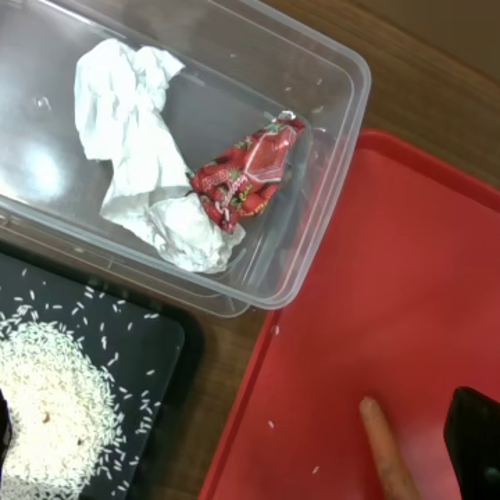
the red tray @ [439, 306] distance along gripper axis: 28.0 cm
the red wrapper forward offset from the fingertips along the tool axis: 26.9 cm
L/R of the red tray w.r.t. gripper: Right
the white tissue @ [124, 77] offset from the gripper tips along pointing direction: 28.6 cm
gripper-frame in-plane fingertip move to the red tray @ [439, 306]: 19.2 cm right and 15.6 cm down
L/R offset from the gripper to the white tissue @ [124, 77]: 8.0 cm left
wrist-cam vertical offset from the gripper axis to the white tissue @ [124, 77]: 4.1 cm up
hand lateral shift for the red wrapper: 0.3 cm right
